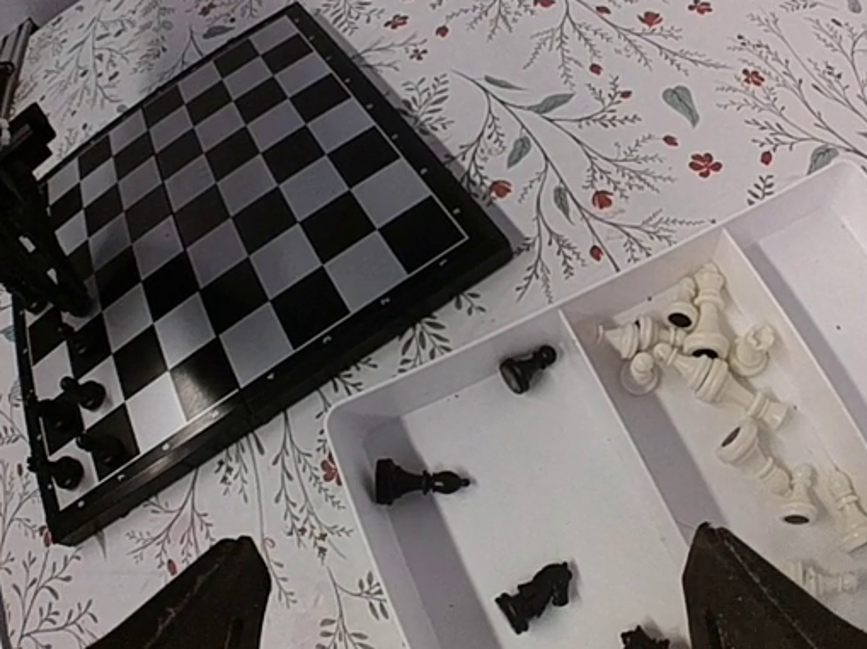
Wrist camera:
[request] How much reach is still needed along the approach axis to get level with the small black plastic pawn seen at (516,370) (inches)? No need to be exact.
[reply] 5 inches
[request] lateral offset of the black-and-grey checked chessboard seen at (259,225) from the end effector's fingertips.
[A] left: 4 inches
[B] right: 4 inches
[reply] [A]
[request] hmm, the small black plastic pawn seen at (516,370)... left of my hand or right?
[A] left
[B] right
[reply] [B]
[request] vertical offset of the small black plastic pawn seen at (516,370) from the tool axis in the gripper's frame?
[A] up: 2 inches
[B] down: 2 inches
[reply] [B]
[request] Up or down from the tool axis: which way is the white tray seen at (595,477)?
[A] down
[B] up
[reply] [A]
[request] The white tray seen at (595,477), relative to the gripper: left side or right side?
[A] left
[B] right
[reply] [B]
